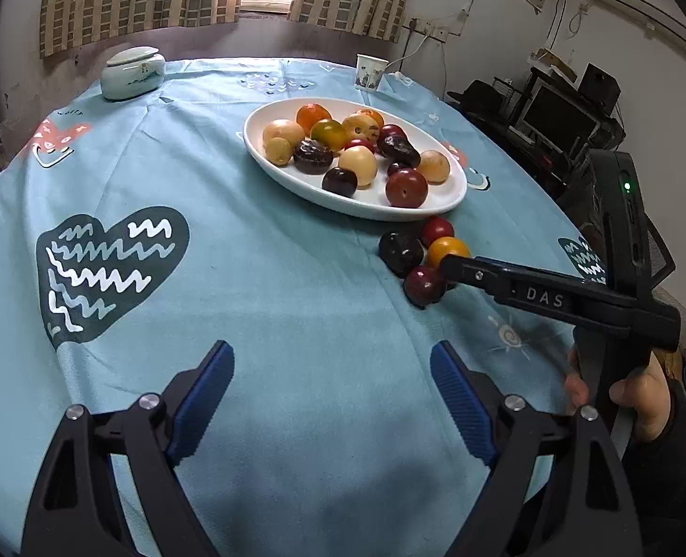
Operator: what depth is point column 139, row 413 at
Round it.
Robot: around 0.06 m
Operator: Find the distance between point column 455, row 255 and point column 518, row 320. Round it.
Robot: around 0.10 m
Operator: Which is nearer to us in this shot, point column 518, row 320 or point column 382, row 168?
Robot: point column 518, row 320
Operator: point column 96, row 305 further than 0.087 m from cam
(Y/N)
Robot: Y
